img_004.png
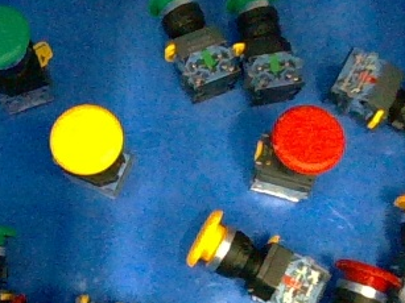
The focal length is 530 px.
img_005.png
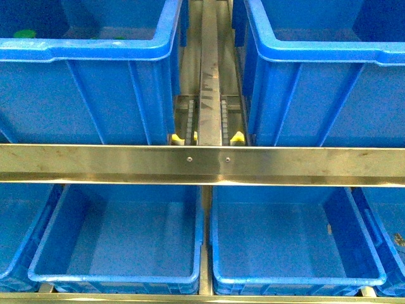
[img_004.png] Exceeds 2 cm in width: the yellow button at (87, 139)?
Yes
